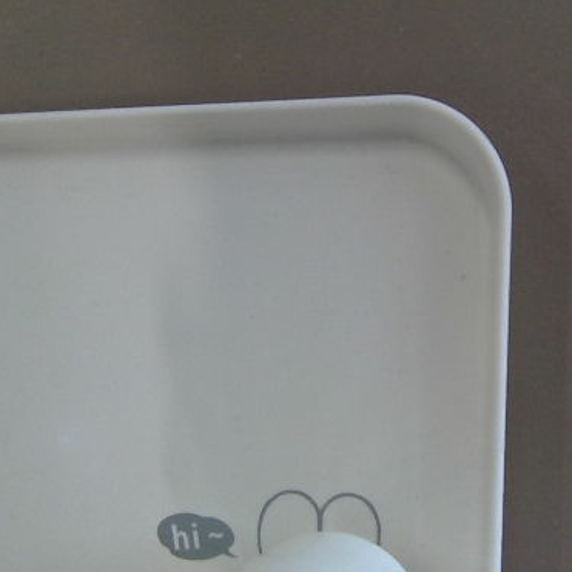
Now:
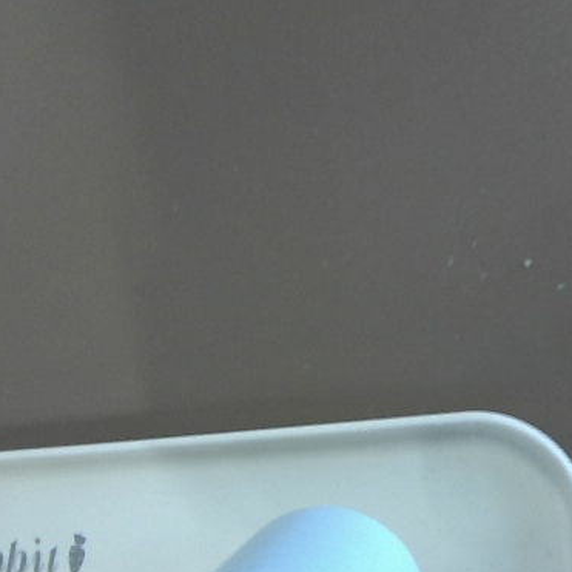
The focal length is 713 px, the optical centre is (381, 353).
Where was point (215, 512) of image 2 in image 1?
[116, 213]
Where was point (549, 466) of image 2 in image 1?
[475, 172]
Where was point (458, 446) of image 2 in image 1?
[383, 151]
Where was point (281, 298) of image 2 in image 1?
out of view
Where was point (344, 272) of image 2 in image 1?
out of view
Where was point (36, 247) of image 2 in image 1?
out of view
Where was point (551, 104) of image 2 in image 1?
out of view
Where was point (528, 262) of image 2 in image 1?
out of view
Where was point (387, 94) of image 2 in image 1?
out of view
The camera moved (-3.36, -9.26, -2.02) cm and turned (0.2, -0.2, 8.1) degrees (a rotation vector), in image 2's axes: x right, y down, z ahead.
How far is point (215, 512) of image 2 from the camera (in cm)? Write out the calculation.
Match in image 1: (116, 213)
Lens distortion: small
With the camera's turn undone = (116, 213) rotated by (-0.2, 0.2, -8.1) degrees = (102, 254)
Shift in y = 254 − 512 = -258 px
Pixels from centre = 254 − 353 = -99 px
Depth = (focal length × move down − pixels from centre × move ahead) / shift = (713 × (-9.26) − (-99) × (-2.02)) / (-258) = (-6602.38 − 199.98) / (-258) = -6802.36 / (-258) = 26.4 cm
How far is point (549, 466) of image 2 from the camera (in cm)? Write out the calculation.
Match in image 1: (475, 172)
Lens distortion: small
With the camera's turn undone = (475, 172) rotated by (-0.2, 0.2, -8.1) degrees = (451, 163)
Shift in y = 163 − 466 = -303 px
Pixels from centre = 163 − 353 = -190 px
Depth = (focal length × move down − pixels from centre × move ahead) / shift = (713 × (-9.26) − (-190) × (-2.02)) / (-303) = (-6602.38 − 383.8) / (-303) = -6986.18 / (-303) = 23.1 cm
